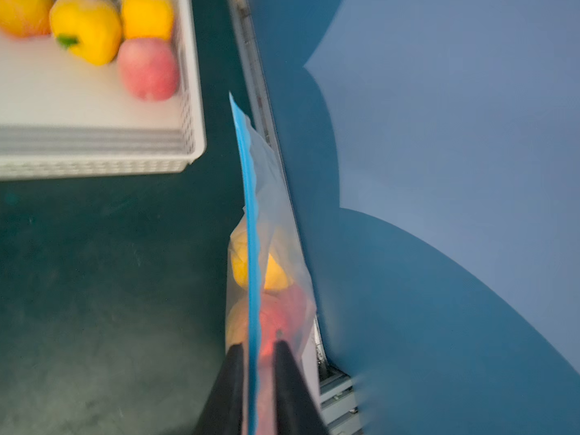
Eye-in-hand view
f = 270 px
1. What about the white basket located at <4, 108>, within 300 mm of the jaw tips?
No.
